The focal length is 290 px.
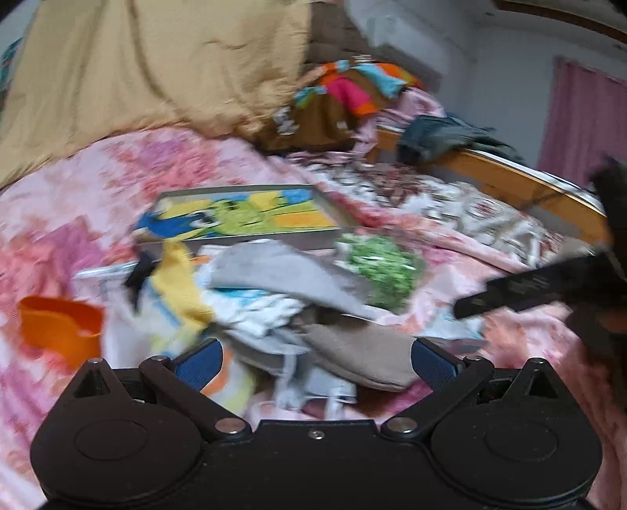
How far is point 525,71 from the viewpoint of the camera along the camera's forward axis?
1.817 m

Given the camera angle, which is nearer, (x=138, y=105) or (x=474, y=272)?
(x=474, y=272)

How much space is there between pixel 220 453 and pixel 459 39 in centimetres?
328.2

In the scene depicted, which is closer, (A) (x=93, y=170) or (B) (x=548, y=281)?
(B) (x=548, y=281)

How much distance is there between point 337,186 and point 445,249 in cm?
34.4

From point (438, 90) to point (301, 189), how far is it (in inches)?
90.42

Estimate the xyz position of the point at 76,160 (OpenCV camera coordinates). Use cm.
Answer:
(-64.9, -29.9, 54.5)

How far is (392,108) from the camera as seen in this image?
2.567 ft

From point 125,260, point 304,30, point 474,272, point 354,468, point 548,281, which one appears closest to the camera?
point 354,468

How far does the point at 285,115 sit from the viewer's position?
0.827 meters

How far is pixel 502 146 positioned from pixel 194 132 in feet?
2.916

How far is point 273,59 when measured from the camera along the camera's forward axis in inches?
32.28

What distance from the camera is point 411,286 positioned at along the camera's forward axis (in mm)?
355

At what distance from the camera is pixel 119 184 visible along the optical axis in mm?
569

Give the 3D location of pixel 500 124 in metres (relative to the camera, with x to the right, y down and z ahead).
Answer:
(1.824, -1.462, 2.239)

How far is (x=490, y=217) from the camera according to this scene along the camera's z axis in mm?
499

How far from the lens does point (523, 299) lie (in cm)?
15.5

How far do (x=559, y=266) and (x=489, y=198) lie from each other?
477mm

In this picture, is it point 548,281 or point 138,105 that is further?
point 138,105

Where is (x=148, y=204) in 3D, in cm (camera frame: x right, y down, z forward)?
(-36.6, -14.4, 54.9)

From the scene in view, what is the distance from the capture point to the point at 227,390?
18.3cm

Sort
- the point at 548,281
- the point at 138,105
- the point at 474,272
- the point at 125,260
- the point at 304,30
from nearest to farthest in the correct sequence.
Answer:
the point at 548,281
the point at 125,260
the point at 474,272
the point at 138,105
the point at 304,30

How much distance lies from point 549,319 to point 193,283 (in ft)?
1.429
